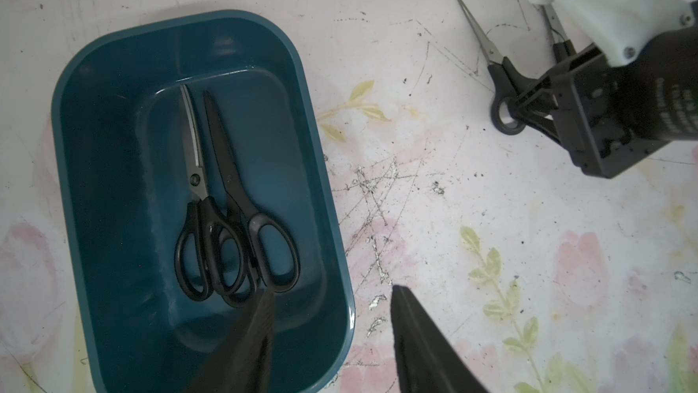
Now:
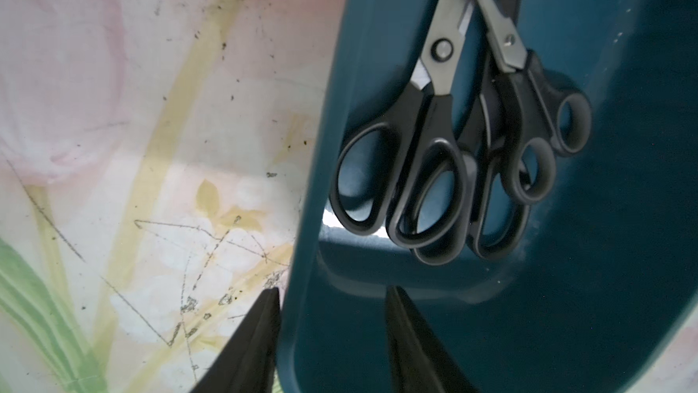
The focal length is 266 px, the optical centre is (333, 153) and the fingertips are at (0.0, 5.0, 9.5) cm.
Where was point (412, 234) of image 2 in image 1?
[226, 287]
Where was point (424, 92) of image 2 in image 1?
[196, 202]
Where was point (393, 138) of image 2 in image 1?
[197, 237]
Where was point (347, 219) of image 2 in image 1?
[193, 294]
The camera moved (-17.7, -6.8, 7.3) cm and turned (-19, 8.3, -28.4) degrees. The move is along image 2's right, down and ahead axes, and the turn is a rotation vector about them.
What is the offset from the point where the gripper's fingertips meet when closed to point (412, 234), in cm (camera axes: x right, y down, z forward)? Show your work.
Same point in image 1: (226, 287)
Lens distortion: small
Corrected for the turn = (226, 287) rotated by (19, -8.3, 28.4) degrees = (157, 124)
Parallax in x = 157 - 412 = -255 px
Pixels from centre = 157 - 333 = -176 px
Depth = (focal length × move right - pixels from centre × move ahead) / parallax = (266 × (-17.7) - (-176) × 7.3) / (-255) = (-4708.2 - (-1284.8)) / (-255) = -3423.4 / (-255) = 13.4 cm
Right of the camera ≈ 4.0 cm
Down from the camera ≈ 3.8 cm
From the fingertips = (right, down, depth) - fingertips = (4.0, 3.8, 13.4) - (0.0, 5.0, 9.5) = (4.0, -1.2, 3.9) cm
Between the fingers? no
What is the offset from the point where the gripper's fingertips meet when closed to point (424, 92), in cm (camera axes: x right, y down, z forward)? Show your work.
Same point in image 1: (196, 202)
Lens distortion: small
Corrected for the turn = (196, 202) rotated by (19, -8.3, 28.4) degrees = (152, 25)
Parallax in x = 152 - 424 = -272 px
Pixels from centre = 152 - 333 = -181 px
Depth = (focal length × move right - pixels from centre × move ahead) / parallax = (266 × (-17.7) - (-181) × 7.3) / (-272) = (-4708.2 - (-1321.3)) / (-272) = -3386.9 / (-272) = 12.5 cm
Right of the camera ≈ 4.3 cm
Down from the camera ≈ -2.7 cm
From the fingertips = (right, down, depth) - fingertips = (4.3, -2.7, 12.5) - (0.0, 5.0, 9.5) = (4.3, -7.7, 3.0) cm
Between the fingers? no
